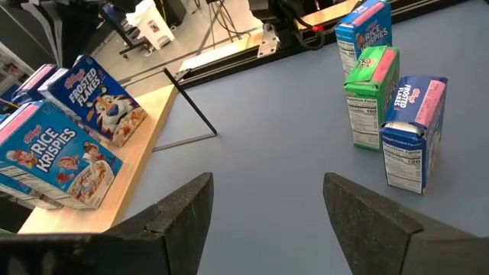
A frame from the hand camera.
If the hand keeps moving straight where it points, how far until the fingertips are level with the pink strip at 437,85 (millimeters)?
138 mm
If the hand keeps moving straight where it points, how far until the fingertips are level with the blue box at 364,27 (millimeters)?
297 mm
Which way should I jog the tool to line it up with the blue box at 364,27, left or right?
right
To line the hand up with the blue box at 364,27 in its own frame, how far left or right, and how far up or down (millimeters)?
right by 160 mm, up by 87 mm
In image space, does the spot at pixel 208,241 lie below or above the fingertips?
below
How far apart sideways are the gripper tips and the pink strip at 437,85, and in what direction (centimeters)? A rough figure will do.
right by 17 cm
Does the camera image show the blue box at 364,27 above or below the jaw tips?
above
